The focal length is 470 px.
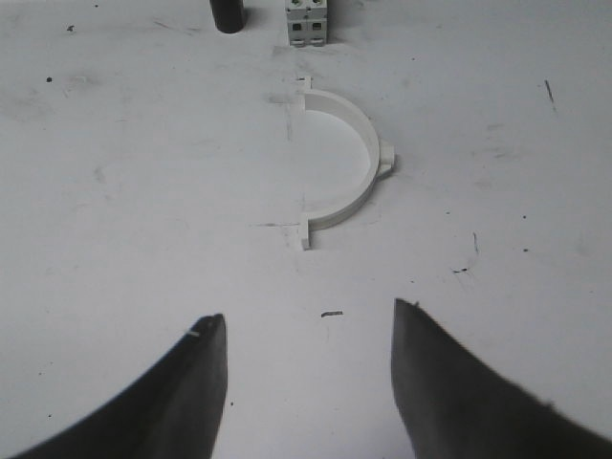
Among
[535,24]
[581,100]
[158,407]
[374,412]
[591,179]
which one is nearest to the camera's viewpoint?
[158,407]

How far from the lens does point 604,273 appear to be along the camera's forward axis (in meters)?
0.333

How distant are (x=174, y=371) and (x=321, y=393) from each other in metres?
0.239

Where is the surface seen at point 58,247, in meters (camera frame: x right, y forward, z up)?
(-0.185, 0.360, -0.022)

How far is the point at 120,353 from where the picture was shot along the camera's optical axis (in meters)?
0.323

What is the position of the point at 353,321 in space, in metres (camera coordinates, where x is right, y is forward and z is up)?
(0.035, 0.326, -0.071)

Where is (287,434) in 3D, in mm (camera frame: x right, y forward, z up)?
(-10, 296, -135)

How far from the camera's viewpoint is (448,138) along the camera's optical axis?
0.388 m

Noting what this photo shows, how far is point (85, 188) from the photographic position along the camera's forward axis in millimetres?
381

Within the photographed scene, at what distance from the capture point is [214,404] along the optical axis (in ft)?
0.327

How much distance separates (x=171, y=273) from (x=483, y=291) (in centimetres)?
22.3

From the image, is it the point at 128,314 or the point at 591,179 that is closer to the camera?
the point at 128,314

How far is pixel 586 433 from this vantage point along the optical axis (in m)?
0.064

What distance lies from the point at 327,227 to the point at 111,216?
0.554 feet

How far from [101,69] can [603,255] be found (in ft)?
1.453

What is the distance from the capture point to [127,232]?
36.3 centimetres

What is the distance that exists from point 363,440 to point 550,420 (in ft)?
0.820

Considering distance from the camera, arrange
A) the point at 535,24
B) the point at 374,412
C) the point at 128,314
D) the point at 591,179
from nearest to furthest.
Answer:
the point at 374,412
the point at 128,314
the point at 591,179
the point at 535,24

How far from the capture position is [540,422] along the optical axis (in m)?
0.068

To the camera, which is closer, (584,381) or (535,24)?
(584,381)

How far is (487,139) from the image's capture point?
386 millimetres

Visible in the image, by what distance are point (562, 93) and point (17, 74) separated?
48.5 centimetres
